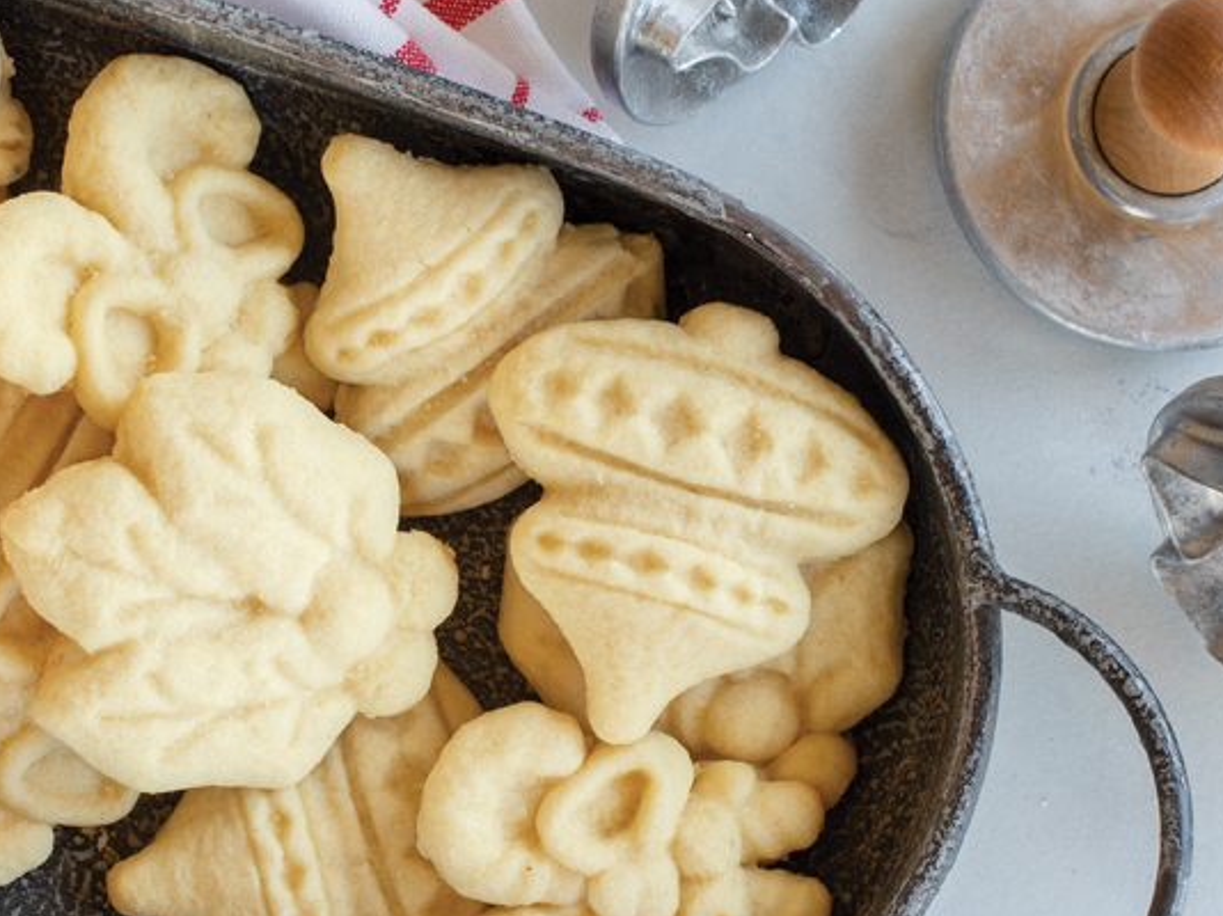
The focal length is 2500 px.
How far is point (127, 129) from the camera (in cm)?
40.8
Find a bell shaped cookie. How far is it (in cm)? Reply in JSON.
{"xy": [683, 495], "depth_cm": 39.8}
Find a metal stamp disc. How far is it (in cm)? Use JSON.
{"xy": [1098, 209], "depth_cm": 44.9}
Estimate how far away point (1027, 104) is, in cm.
45.1
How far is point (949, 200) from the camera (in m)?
0.455
